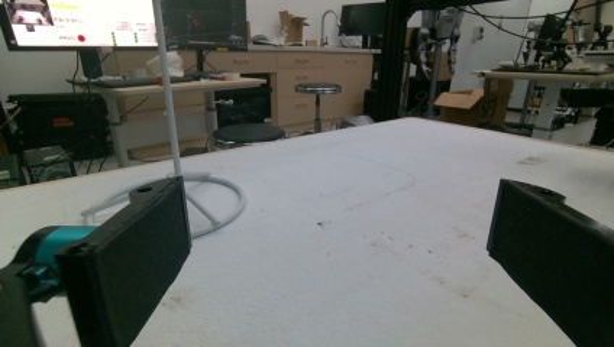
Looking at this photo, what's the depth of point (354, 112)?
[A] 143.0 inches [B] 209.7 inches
A
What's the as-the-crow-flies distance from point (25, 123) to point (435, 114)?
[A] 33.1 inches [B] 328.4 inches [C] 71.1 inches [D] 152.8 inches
D
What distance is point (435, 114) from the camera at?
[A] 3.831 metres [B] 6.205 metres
A
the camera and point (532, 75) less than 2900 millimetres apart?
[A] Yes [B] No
A
